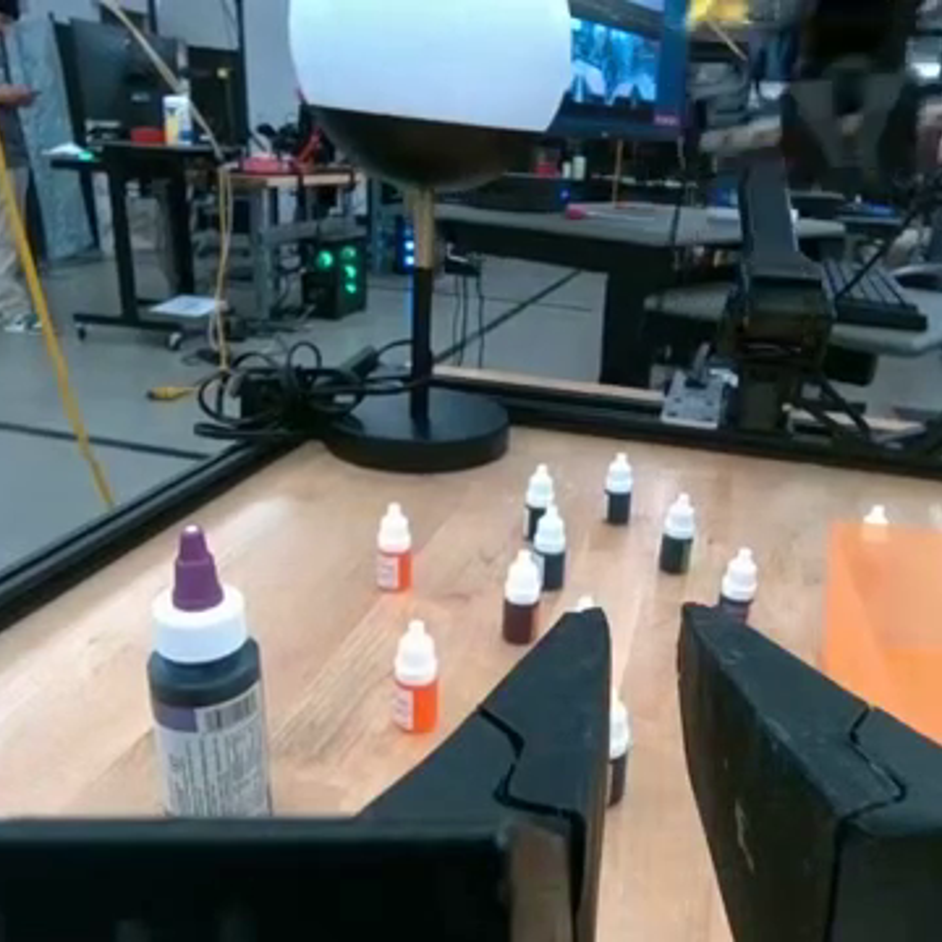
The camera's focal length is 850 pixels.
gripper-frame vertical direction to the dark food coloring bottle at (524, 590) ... down
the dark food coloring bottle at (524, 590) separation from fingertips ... 31.8 cm
